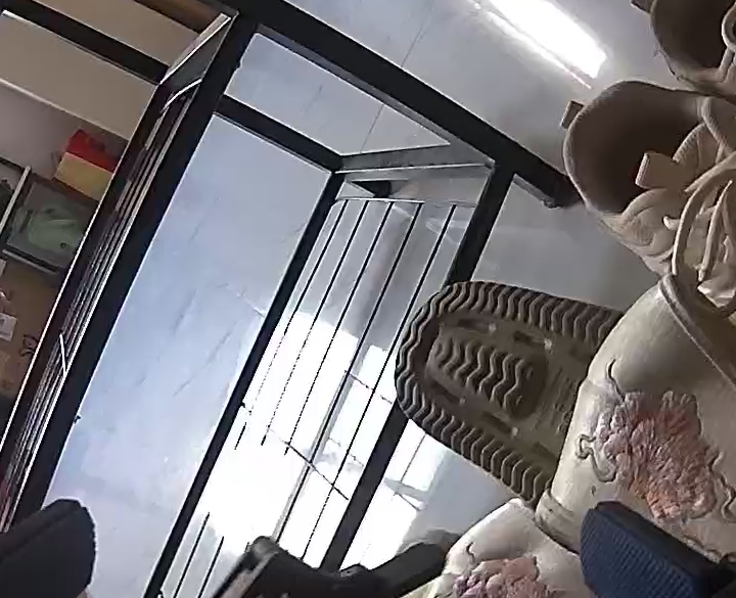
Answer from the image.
Question: Tell me the distance between the camera and pixel <540, 420>. Reply in plain English.
Answer: In camera coordinates, pixel <540, 420> has a depth of 352 mm.

Question: Please report how much more distance separates the camera from pixel <132, 247> than from pixel <556, 322>. Reply in plain English.
Answer: Depth-wise, pixel <132, 247> exceeds pixel <556, 322> by 75 mm.

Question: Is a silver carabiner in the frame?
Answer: no

